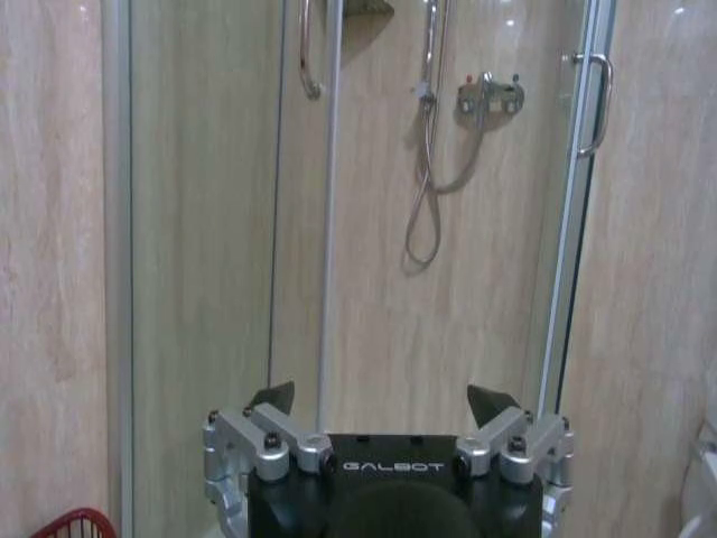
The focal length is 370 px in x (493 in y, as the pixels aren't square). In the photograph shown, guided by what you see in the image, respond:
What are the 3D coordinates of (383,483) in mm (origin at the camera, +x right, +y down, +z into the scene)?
(8, 57, 131)

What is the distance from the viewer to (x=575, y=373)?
110.7 centimetres

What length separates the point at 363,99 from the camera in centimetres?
134.9

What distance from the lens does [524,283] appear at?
1.166 m

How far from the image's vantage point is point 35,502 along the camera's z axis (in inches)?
26.15

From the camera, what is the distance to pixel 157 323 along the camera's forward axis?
2.581ft

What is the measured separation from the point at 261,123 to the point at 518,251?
84.6 cm

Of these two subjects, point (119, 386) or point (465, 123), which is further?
point (465, 123)

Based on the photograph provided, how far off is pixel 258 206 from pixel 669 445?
1287 millimetres

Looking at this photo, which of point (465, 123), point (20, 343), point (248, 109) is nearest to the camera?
point (20, 343)

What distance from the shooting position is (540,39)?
112.9 centimetres

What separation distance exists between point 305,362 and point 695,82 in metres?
1.338

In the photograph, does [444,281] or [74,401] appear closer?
[74,401]

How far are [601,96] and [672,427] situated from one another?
0.771 metres

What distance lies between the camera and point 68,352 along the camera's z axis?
68.9 centimetres

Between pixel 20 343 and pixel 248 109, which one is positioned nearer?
pixel 20 343

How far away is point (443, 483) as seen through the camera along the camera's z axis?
13.5 centimetres

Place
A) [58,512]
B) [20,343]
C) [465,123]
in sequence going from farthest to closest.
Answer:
[465,123]
[58,512]
[20,343]

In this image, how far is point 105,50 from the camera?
70.3cm

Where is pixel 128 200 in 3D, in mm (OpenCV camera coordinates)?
(-478, -110, 747)

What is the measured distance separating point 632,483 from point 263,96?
1.377m

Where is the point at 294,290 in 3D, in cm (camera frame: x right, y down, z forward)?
(-23.7, 4.9, 128.2)

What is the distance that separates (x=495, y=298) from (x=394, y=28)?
788mm
